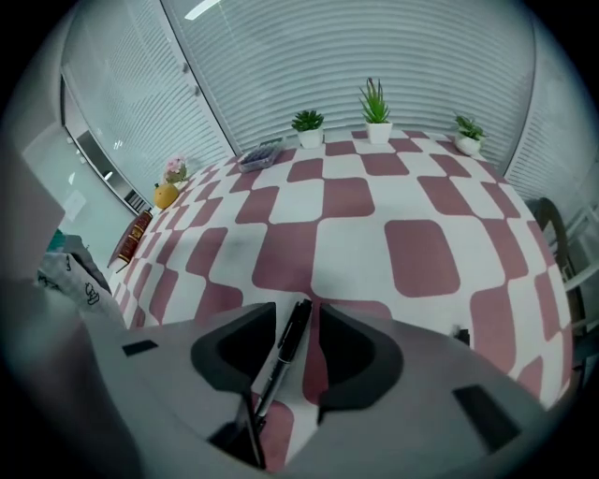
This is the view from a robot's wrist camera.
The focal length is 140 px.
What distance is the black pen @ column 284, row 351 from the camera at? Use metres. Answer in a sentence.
The distance between the lens and the black pen @ column 284, row 351 is 0.095 m.

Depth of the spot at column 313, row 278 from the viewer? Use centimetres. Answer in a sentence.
In this image, the depth of the spot at column 313, row 278 is roughly 12.5 cm.

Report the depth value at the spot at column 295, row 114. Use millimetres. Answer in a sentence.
From the viewpoint of this photo, the spot at column 295, row 114 is 334 mm away.

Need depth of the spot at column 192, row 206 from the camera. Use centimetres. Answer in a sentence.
The spot at column 192, row 206 appears at a camera distance of 29.7 cm.

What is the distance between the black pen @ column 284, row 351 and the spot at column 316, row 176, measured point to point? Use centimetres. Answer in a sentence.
The vector from the black pen @ column 284, row 351 to the spot at column 316, row 176 has a length of 23.3 cm.

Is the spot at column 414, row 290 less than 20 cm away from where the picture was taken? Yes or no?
yes

